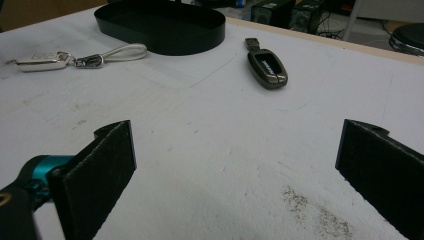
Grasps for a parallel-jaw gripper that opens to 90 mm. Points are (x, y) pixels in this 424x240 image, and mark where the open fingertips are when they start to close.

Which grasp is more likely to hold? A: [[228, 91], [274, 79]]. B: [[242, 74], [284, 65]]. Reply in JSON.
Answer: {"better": "B", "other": "finger_hits_object"}

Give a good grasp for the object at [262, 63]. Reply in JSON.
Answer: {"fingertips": [[244, 75], [287, 69]]}

